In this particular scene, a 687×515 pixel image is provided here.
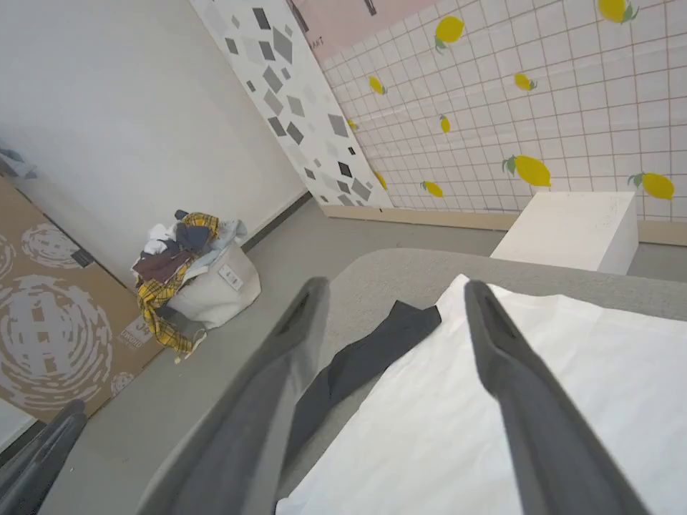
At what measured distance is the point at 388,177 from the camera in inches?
49.55

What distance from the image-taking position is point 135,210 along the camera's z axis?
164.9 centimetres

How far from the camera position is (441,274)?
0.458 m

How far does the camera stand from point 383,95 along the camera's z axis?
1.005 meters

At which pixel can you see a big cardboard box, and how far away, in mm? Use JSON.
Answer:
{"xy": [13, 285], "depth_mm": 1316}

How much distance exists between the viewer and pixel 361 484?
28.2cm

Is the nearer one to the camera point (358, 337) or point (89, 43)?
point (358, 337)

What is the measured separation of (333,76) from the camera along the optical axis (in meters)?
1.099

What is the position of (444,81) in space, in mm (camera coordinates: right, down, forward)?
(247, -432, 831)

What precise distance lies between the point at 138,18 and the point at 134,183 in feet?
2.237

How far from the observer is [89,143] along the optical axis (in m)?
1.514

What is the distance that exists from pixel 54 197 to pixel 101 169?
20.0cm

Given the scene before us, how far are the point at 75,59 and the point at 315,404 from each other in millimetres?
1727

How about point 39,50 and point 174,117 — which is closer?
point 39,50

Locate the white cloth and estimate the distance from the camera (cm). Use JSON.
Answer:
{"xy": [607, 400], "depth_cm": 22.9}

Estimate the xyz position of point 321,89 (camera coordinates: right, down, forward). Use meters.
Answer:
(-0.070, -0.556, 1.174)

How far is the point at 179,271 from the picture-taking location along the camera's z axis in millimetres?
1380

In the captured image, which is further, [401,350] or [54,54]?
[54,54]

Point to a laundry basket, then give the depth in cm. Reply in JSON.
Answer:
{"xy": [205, 280], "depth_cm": 143.3}

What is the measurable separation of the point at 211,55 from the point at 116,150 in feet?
2.020
